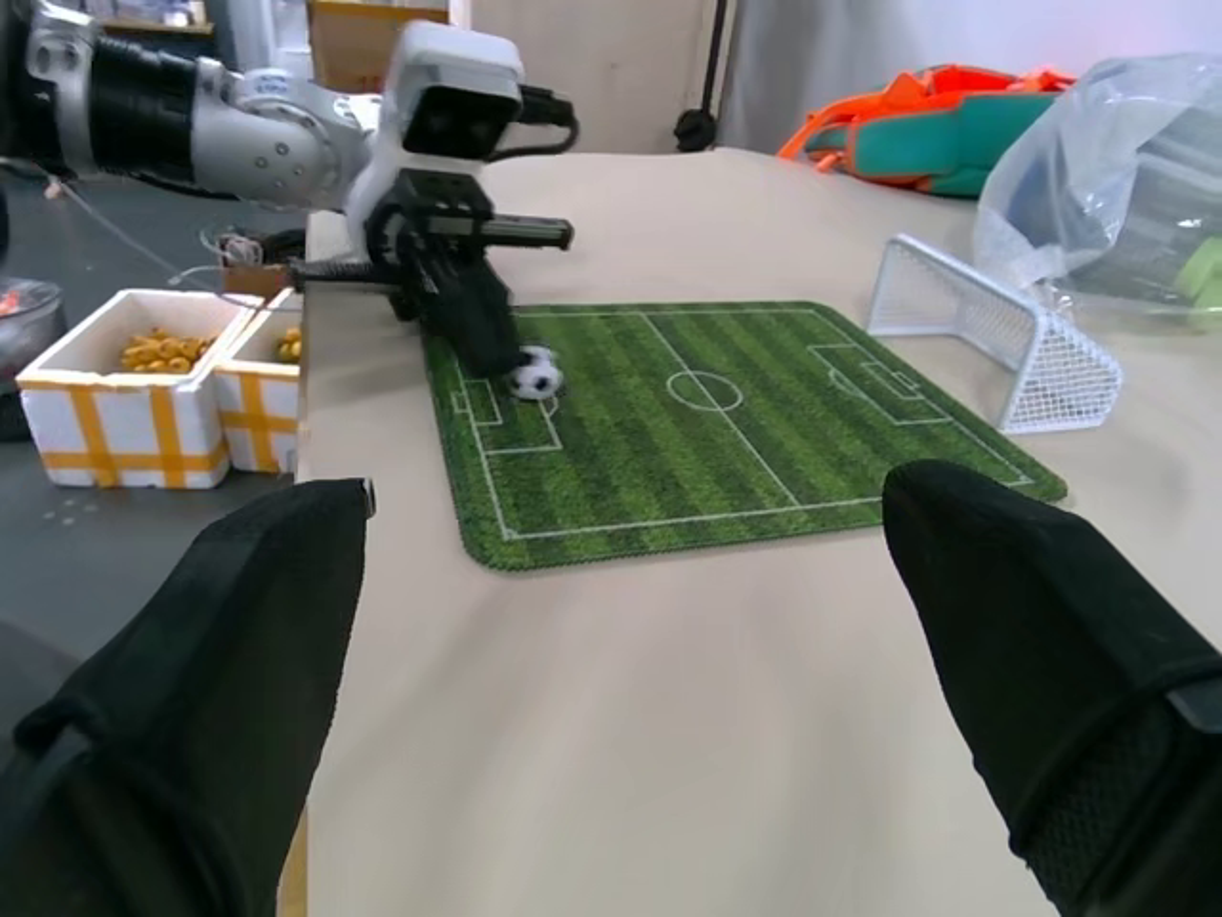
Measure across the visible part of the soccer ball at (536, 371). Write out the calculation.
Physical size ≈ 2.4 cm
Opposite edges: (536, 346), (536, 400)
Size in the image = 400 - 346 = 54 px
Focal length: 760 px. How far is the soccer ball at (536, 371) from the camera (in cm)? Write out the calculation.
Distance = focal length · physical size / size in the image = 760 · 2.4 / 54 = 33.8 cm
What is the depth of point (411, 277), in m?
0.33
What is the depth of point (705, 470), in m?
0.28
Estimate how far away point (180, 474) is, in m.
1.59
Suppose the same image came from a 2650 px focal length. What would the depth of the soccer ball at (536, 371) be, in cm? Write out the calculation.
Distance = focal length · physical size / size in the image = 2650 · 2.4 / 54 = 117.8 cm
